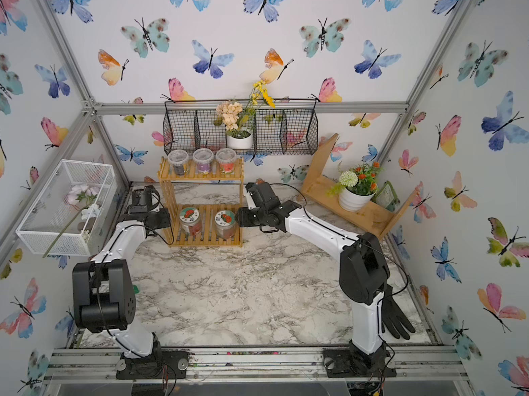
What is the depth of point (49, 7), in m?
0.72
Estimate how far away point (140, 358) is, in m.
0.64
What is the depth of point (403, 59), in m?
0.85
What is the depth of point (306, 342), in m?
0.80
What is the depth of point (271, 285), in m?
0.91
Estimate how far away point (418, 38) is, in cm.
81.0
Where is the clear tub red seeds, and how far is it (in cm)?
(224, 156), 84.7 cm
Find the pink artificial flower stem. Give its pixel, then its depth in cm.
(81, 196), 75.5 cm
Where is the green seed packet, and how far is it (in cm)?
(387, 197), 111.9 cm
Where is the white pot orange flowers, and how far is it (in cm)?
(355, 189), 98.3 cm
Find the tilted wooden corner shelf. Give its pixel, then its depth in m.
(376, 220), 1.005 m
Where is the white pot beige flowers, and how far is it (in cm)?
(239, 121), 88.2 cm
